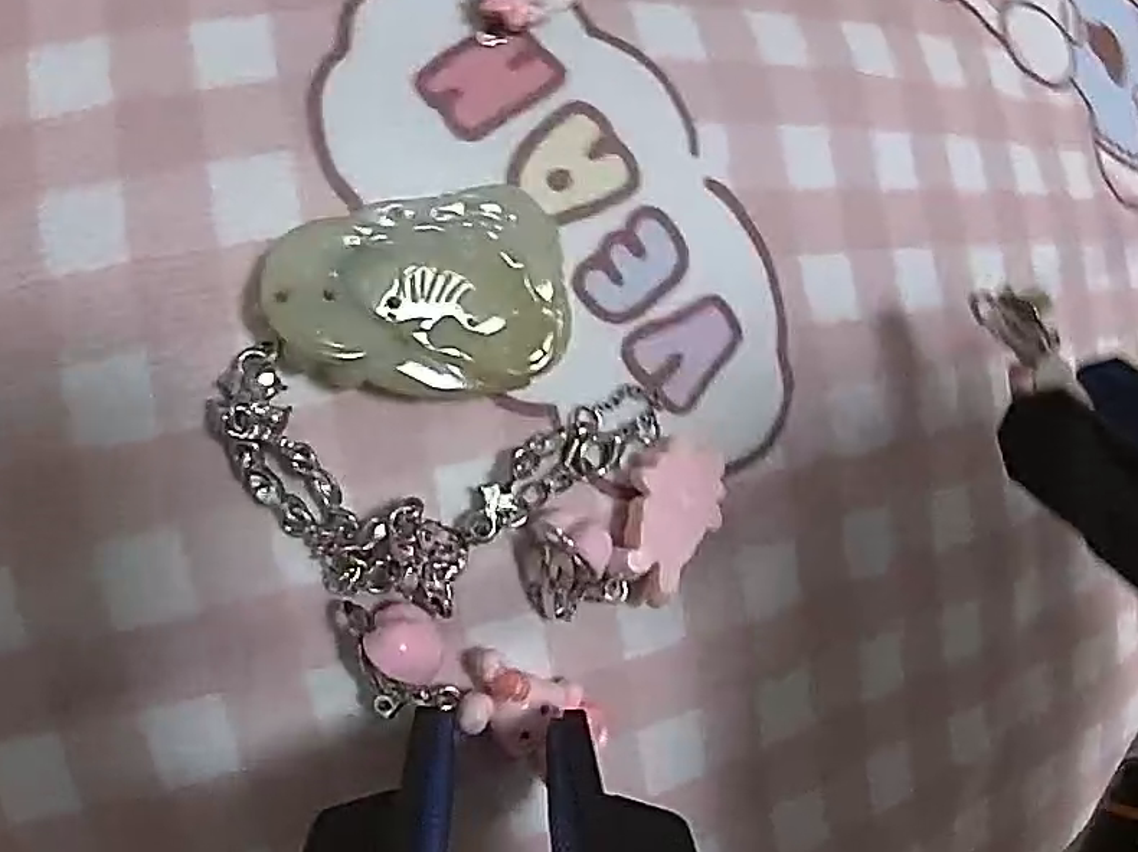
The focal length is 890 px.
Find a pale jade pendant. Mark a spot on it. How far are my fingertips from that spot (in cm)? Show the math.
Where the fingertips would meet: pixel (495, 744), depth ≈ 13.1 cm
Pale jade pendant: pixel (442, 292), depth ≈ 11.6 cm
Ahead = object depth - fingertip depth = 11.6 - 13.1 = -1.5 cm
Right of the fingertips ≈ -0.7 cm
Down from the fingertips ≈ -6.4 cm
Straight-line distance = sqrt(ahead^2 + right^2 + down^2) = sqrt((-1.5)^2 + (-0.7)^2 + (-6.4)^2) = 6.6 cm
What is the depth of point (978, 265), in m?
0.161
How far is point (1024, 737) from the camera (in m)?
0.174
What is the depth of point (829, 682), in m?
0.151
